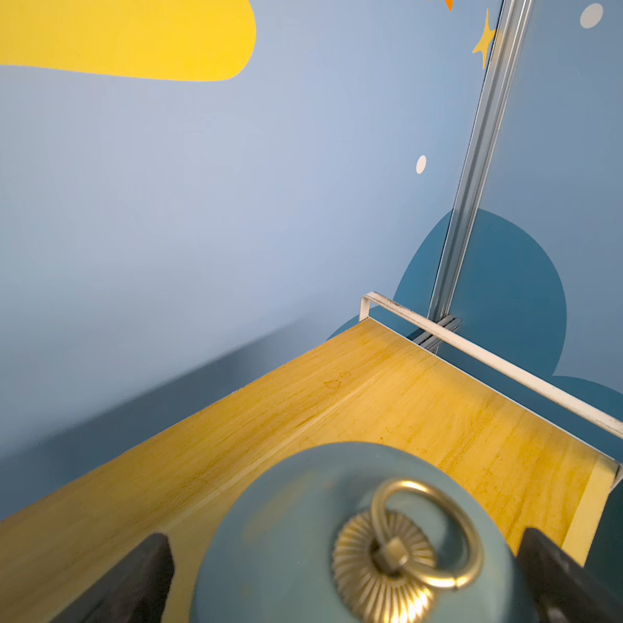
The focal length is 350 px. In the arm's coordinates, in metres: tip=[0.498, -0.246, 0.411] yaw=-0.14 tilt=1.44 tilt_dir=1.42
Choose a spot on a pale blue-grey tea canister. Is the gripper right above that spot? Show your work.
Pale blue-grey tea canister: at (283, 539)
Going straight down, the gripper lands at: (343, 536)
Offset right in the image ≈ -0.015 m
Offset up in the image ≈ -0.007 m
Image right, in the arm's axes = (cos(yaw), sin(yaw)) = (cos(-0.14), sin(-0.14)) = (0.990, -0.140)
Image up, in the arm's axes = (-sin(yaw), cos(yaw)) = (0.140, 0.990)
Move = offset right × image right + offset up × image up = -0.015 × (0.990, -0.140) + (-0.007) × (0.140, 0.990) = (-0.016, -0.005) m
Target = tip + move = (0.498, -0.246) + (-0.016, -0.005) = (0.482, -0.251) m
Length of the move = √((-0.016)² + (-0.005)²) = 0.017 m
Lined up (within 0.02 m)? 0.017 < 0.02, so yes
